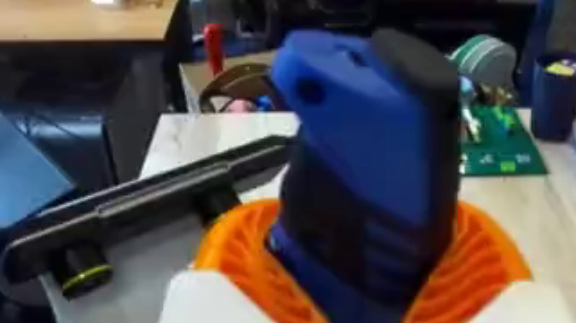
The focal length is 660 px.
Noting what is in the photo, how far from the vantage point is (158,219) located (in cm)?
27.6

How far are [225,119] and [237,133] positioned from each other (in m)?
0.04

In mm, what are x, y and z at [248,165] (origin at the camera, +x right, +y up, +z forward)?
(-17, -2, 292)

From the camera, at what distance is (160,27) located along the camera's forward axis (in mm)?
1467

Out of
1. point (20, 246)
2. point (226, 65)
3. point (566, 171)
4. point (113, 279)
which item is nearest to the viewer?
point (20, 246)

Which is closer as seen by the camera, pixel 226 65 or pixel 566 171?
pixel 566 171

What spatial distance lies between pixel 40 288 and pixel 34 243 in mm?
31

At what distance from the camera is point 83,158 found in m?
1.54

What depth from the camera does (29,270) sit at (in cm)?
25.2

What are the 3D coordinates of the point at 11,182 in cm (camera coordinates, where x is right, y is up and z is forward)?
(-31.4, -2.4, 78.5)

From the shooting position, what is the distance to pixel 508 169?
77.8cm

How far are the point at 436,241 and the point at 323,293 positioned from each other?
31mm

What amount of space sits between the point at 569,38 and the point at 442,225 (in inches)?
127.73

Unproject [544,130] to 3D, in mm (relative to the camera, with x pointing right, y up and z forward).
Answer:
(335, 41, 831)

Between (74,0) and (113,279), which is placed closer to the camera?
(113,279)

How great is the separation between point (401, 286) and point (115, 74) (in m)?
1.61

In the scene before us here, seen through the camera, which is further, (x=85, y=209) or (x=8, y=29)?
(x=8, y=29)

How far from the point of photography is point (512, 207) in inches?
28.37

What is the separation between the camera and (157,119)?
1.88m

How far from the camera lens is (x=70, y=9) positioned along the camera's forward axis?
1559mm

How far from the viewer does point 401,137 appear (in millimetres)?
140

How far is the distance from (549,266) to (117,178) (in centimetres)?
115.5

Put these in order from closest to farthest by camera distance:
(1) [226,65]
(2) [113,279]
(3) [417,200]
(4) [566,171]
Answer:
(3) [417,200], (2) [113,279], (4) [566,171], (1) [226,65]
